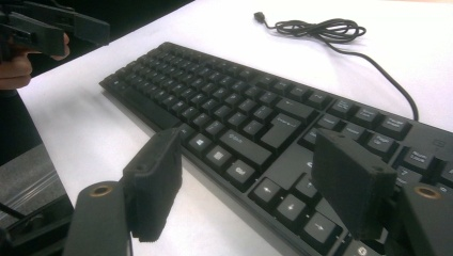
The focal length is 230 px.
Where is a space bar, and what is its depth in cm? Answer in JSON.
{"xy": [162, 120], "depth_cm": 23.4}
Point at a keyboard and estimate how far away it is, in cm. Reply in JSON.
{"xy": [247, 114], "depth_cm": 21.1}
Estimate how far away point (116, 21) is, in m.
0.56
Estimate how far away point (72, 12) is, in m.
0.25
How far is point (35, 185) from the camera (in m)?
1.14
